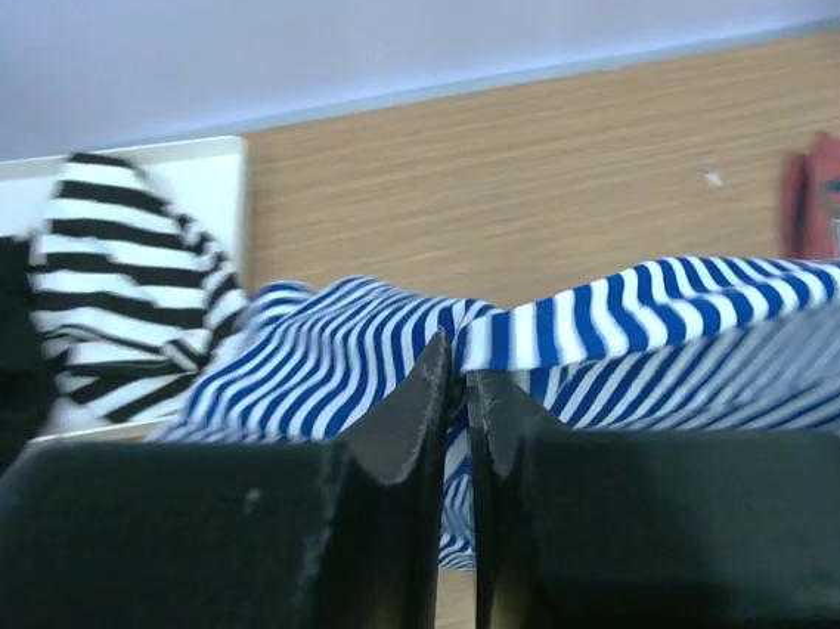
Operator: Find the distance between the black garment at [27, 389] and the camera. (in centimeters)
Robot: 42.3cm
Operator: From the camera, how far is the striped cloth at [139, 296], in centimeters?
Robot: 48.8cm
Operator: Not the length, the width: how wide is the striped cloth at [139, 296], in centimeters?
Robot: 17.3cm
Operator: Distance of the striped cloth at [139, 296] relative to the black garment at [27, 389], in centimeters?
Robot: 10.4cm
